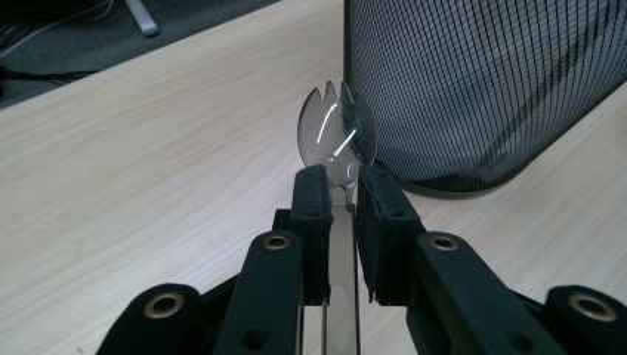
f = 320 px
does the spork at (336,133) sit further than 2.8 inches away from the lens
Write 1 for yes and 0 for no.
1
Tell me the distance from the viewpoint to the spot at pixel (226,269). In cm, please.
about 25 centimeters
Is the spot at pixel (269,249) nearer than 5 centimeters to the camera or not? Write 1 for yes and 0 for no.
0
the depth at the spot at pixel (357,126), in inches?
about 5 inches
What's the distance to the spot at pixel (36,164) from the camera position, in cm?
about 31 centimeters
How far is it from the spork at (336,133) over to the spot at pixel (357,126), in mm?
about 9 millimeters
